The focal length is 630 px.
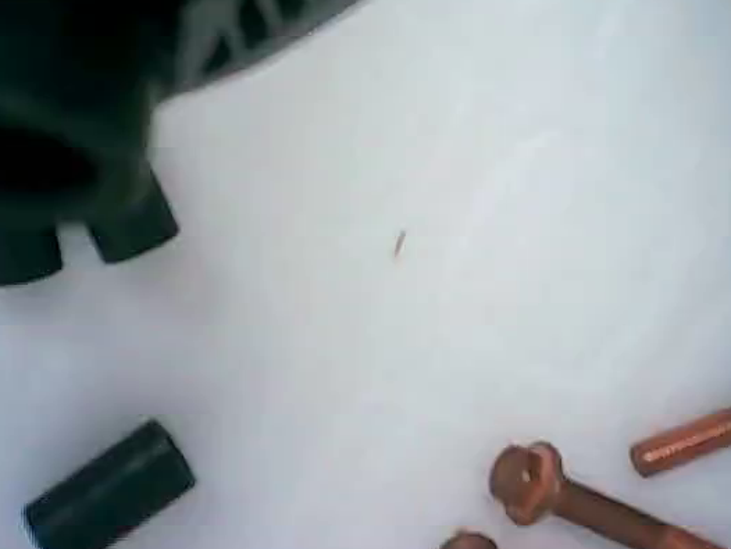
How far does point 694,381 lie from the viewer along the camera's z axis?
0.283m

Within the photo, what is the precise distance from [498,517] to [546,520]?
0.82 inches

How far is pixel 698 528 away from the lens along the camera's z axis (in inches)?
10.80

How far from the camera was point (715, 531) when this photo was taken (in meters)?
0.274

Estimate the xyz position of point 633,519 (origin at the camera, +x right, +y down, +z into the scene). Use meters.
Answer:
(0.113, 0.103, 0.271)

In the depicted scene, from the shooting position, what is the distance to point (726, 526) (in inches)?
10.78

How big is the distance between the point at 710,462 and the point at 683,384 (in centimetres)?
3.5

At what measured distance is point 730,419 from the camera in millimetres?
276

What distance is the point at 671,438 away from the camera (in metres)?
0.277

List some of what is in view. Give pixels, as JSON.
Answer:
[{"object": "black sleeve", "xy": [21, 205]}, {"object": "lone sleeve", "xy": [107, 495]}, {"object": "white sheet", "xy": [473, 156]}]

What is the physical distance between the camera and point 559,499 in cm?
27.1

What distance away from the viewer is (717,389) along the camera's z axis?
0.281 metres

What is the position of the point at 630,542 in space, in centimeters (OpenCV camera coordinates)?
(11.1, 11.3, 27.0)
